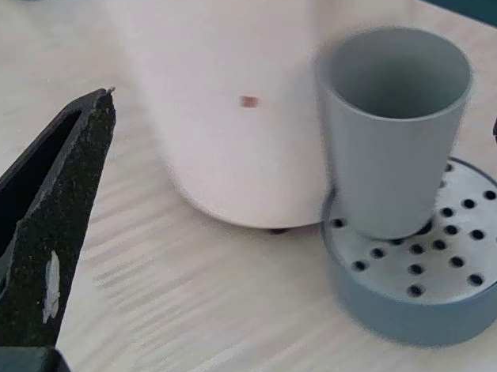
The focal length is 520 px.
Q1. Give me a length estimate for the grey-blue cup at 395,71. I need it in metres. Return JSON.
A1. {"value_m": 0.127}

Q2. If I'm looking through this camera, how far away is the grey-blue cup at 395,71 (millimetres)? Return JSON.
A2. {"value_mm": 308}

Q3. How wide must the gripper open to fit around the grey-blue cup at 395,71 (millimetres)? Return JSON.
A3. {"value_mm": 69}

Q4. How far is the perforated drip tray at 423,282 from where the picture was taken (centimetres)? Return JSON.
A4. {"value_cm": 30.2}

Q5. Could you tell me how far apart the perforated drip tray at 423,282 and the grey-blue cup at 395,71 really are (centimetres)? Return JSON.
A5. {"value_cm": 12.5}

